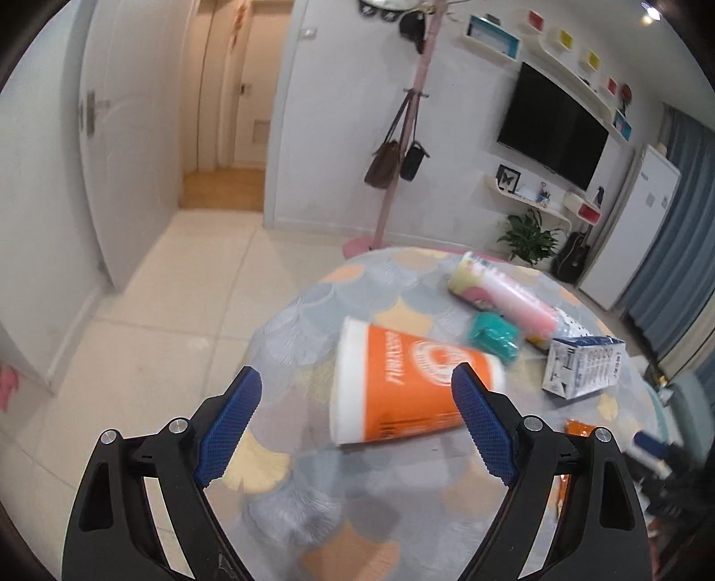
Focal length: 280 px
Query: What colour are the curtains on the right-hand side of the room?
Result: The curtains are mostly a greyish blue.
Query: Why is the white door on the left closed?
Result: It isn't closed; the white door on the left is standing open.
Query: For the log: distance between the TV at (554, 120) and the round table at (357, 491)? Give it in millimeters.
Result: 2121
Query: How far is the spot at pixel (175, 209) beyond the round table at (357, 491) as seen from the camera? Give it in millimeters.
Result: 1525
Query: What distance is the TV at (554, 120) from the camera at? Give it in millimeters.
Result: 1191
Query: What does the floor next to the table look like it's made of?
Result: It looks like it's made of smooth, pale tiles.
Query: How far does the camera sit from the pink coat stand at (423, 73)? Give it in millimeters.
Result: 952
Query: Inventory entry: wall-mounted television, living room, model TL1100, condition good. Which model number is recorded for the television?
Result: TL1100
